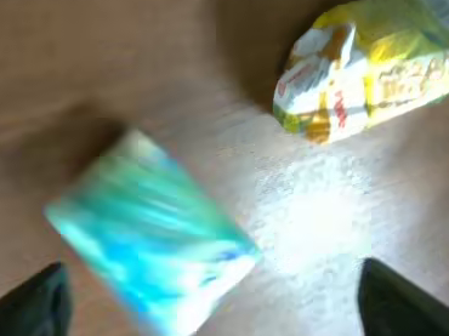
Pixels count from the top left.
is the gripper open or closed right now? Open, fingers apart
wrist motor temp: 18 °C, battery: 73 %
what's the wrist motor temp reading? 18 °C
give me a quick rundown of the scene Two items are lying on a brown surface: a blurry teal one on the left and a shiny yellow wrapper with white and red patches at the top right. There's a bright glare spot on the surface at the lower right. Dark gripper tips show in both bottom corners.
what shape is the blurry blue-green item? Roughly rectangular
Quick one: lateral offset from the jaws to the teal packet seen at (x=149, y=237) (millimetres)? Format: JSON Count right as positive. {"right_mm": -24}
